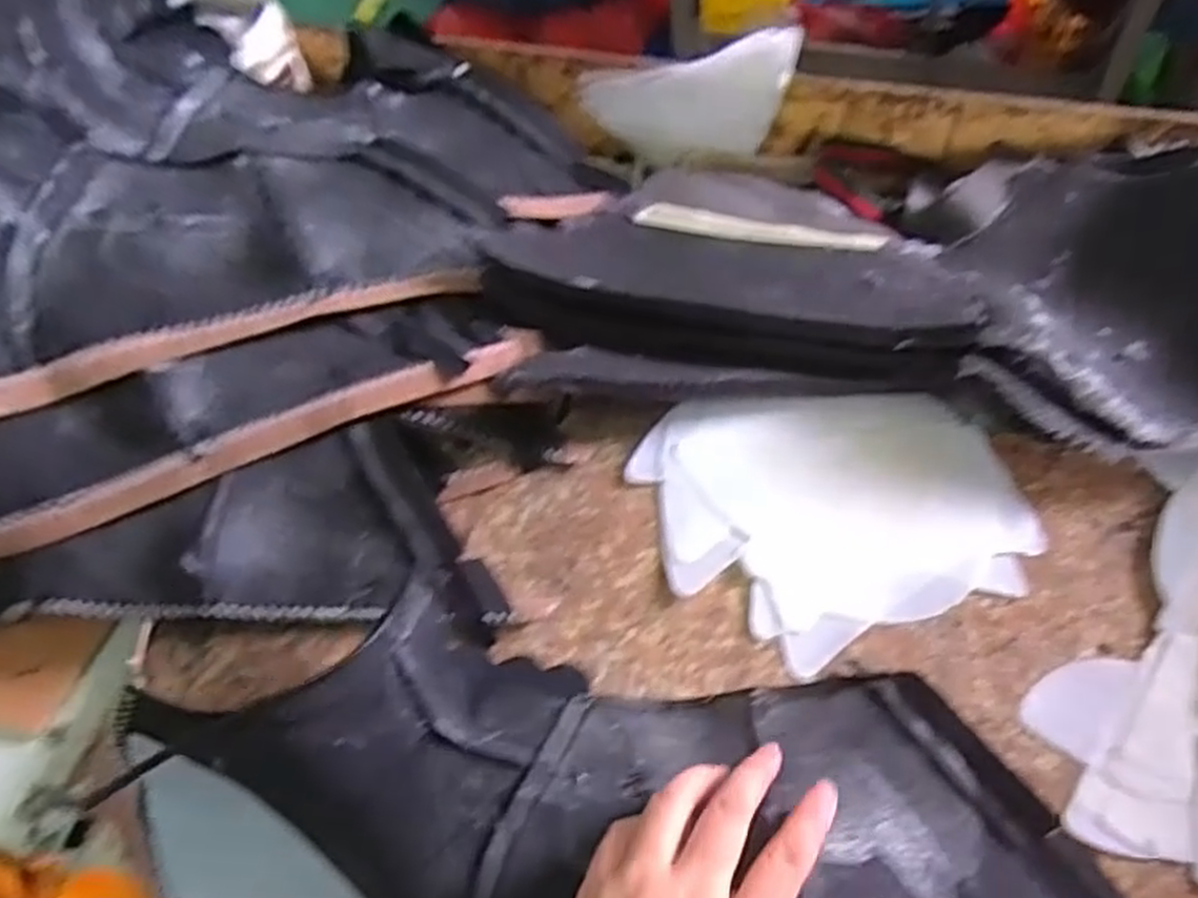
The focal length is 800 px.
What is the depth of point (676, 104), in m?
0.54
